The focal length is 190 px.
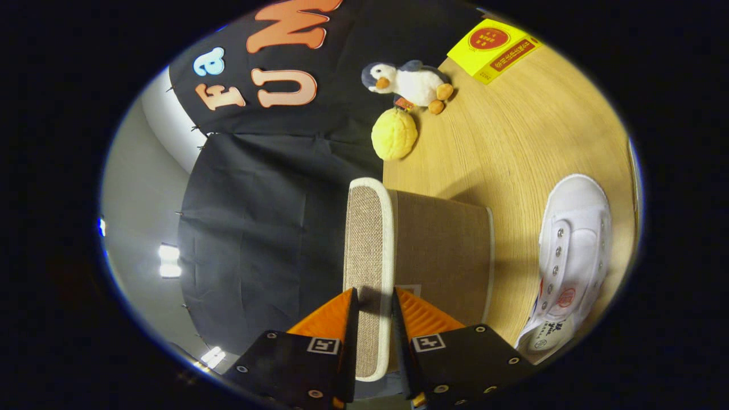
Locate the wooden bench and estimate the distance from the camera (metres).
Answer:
[512,142], 0.199 metres

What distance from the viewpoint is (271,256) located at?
0.912 m

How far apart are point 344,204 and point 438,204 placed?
2.851ft

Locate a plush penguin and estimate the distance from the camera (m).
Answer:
(408, 82), 0.325 m

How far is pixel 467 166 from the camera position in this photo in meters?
0.305

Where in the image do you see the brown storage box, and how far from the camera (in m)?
(441,257), 0.185 m

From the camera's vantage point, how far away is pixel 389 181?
67.3cm

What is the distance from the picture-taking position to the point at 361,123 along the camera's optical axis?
2.856 ft

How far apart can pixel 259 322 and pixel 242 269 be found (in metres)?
0.411

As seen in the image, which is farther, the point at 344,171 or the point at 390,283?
the point at 344,171

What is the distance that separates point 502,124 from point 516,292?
0.291 meters

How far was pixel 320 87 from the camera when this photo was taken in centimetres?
59.2

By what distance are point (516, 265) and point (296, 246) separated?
38.53 inches

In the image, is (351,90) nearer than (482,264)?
No

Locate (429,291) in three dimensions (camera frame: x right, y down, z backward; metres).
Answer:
(0.060, 0.093, -0.168)

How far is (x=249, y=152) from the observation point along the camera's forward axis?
980 mm

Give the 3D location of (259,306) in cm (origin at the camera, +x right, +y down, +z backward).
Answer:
(-65.4, 63.7, -83.2)

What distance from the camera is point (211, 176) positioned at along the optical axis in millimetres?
921

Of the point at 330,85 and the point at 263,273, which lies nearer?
the point at 330,85

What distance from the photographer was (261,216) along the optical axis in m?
0.945
